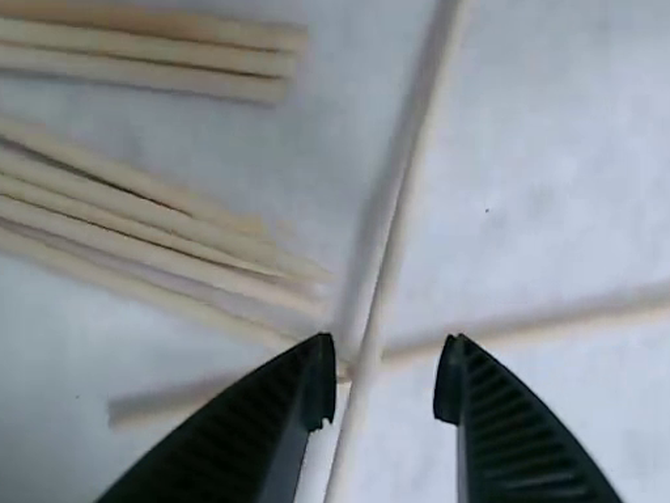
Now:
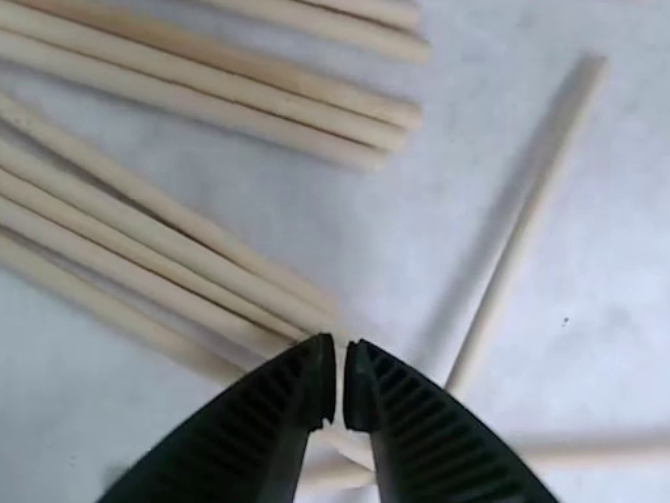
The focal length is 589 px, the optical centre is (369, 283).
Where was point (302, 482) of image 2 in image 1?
hidden
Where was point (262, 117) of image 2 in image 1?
[164, 69]
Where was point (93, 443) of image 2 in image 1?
[85, 382]
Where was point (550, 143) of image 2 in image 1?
[441, 41]
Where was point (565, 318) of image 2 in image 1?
[487, 209]
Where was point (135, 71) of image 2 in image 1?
[45, 49]
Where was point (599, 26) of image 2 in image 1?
out of view
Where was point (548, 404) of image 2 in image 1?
[483, 291]
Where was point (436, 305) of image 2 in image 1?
[360, 216]
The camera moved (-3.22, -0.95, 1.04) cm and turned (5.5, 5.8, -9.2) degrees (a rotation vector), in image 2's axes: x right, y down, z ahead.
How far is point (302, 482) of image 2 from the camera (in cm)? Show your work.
In image 1: hidden, so can't triangulate
Estimated depth ≈ 14.1 cm
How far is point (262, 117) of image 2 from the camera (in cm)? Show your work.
In image 1: (164, 69)
Lens distortion: small
With the camera's turn undone = (164, 69) rotated by (-5.5, -5.8, 9.2) degrees = (136, 90)
Parallax in x = 136 − 262 = -126 px
Pixels from centre = 136 − 369 = -233 px
Depth = (focal length × move right − pixels from centre × move ahead) ÷ parallax = (589 × (-3.22) − (-233) × 1.04) ÷ (-126) = (-1896.58 − (-242.32)) ÷ (-126) = -1654.26 ÷ (-126) = 13.1 cm
